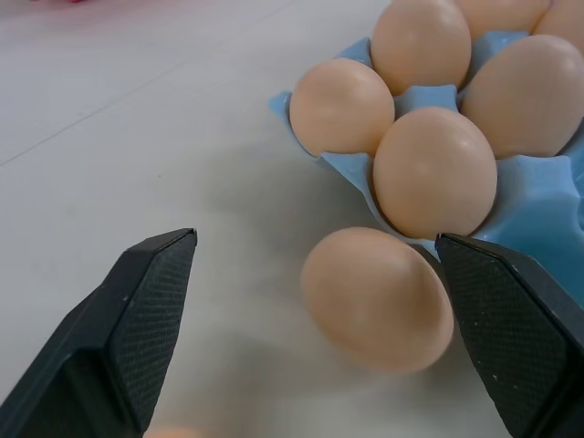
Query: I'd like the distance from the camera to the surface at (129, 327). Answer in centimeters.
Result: Approx. 6 cm
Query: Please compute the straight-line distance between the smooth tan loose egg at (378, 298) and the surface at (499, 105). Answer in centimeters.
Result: Approx. 9 cm
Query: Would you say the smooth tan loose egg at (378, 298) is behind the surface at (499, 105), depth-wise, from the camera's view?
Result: No
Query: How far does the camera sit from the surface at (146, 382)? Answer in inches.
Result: Approx. 3 in
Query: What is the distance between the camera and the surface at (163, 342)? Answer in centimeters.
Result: Approx. 8 cm
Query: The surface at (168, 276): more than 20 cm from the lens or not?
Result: No
